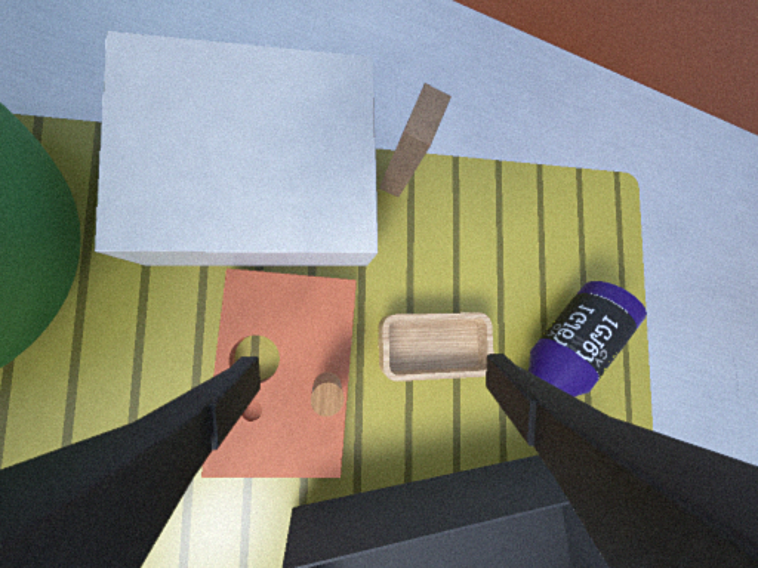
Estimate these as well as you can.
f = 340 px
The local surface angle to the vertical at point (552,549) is 90 deg.
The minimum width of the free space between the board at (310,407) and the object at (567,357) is 140 mm.
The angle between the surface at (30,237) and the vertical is 5 deg.
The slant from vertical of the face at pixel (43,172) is 10 deg.
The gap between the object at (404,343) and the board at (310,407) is 23 mm.
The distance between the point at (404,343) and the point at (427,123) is 169 mm.
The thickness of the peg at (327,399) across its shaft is 21 mm.
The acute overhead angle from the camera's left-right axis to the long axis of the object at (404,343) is 1 deg.
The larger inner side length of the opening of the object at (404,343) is 82 mm.
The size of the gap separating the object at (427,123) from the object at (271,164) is 12 mm.
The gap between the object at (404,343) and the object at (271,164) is 46 mm.
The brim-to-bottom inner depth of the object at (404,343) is 18 mm.
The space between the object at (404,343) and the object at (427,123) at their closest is 104 mm.
